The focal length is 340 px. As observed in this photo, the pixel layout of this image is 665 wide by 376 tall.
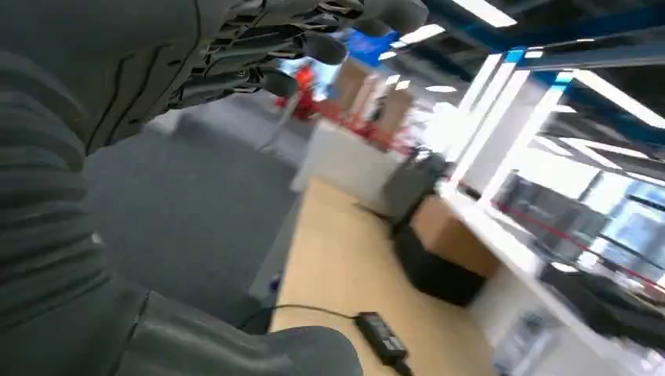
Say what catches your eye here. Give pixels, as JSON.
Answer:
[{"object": "cable", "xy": [380, 341]}]

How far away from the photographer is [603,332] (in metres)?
0.479
